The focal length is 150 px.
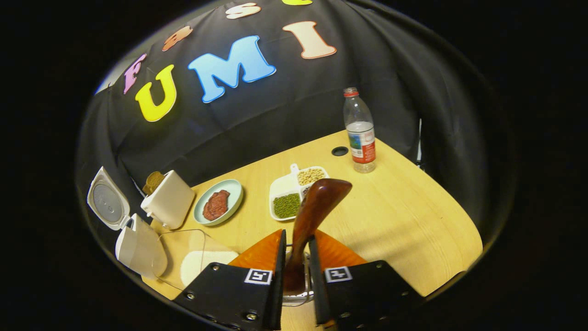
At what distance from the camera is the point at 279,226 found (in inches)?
11.73

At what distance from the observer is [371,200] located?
26.9 cm

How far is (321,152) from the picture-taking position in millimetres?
489

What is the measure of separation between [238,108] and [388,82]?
2.200 ft

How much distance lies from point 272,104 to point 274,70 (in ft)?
0.571

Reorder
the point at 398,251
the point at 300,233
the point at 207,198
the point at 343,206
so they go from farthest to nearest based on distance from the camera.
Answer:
the point at 207,198
the point at 343,206
the point at 398,251
the point at 300,233

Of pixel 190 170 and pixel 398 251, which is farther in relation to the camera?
pixel 190 170

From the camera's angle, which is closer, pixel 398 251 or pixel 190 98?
pixel 398 251

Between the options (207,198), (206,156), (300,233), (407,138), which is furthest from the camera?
(206,156)

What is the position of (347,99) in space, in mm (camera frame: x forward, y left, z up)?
(256, -106, 158)

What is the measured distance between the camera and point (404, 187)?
254 mm

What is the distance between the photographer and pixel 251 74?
18.91 inches

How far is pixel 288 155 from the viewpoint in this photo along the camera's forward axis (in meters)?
0.560

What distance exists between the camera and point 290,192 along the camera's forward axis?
368 mm

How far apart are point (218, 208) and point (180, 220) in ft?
0.683

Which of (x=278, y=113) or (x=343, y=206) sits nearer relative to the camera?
(x=343, y=206)

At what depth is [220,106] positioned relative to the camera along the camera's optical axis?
0.542m

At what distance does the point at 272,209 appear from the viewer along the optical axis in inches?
13.11

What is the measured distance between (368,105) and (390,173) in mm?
411

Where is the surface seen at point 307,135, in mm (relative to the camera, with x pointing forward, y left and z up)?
(649, -56, 166)

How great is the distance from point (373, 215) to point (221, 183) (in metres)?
0.504

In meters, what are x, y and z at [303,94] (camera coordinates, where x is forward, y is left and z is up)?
(0.543, -0.034, 0.345)

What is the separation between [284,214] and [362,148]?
0.238 metres
